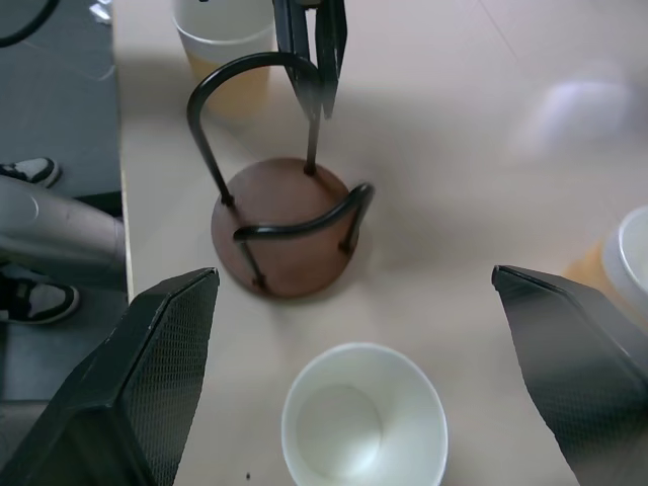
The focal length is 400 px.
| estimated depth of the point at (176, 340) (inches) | 2.9 |
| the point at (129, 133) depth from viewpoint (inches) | 13.0 |
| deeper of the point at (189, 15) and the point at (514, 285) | point at (189, 15) |
